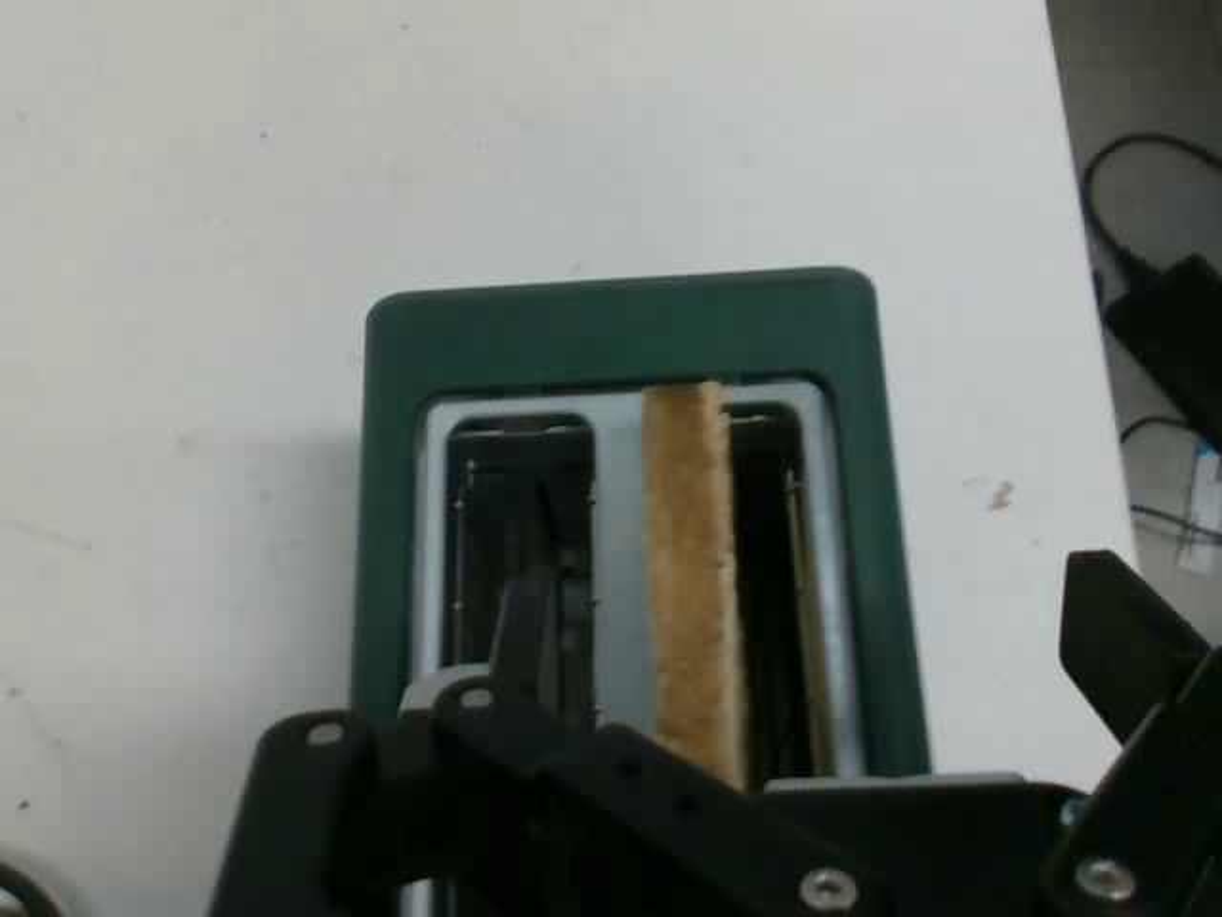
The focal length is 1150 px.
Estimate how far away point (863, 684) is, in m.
0.252
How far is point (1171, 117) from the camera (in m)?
1.178
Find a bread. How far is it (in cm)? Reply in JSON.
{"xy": [688, 574], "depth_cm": 21.0}
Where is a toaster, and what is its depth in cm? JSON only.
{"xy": [621, 316], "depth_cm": 28.6}
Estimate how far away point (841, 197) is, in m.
0.487
